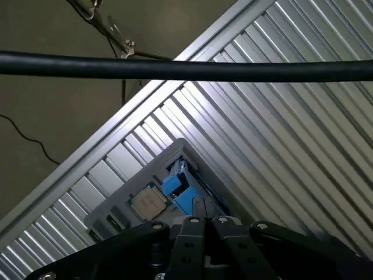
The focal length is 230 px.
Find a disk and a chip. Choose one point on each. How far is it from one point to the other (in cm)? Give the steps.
Disk: pixel (185, 199), depth ≈ 19.0 cm
Chip: pixel (148, 203), depth ≈ 33.6 cm
Offset across the image ≈ 6.9 cm
Depth offset = 33.6 - 19.0 = 14.6 cm
Distance = sqrt(offset across the image^2 + depth offset^2) = sqrt(6.9^2 + 14.6^2) = 16.1 cm
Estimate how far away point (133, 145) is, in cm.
35.2
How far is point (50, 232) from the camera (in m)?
0.366
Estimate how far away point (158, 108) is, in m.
0.347
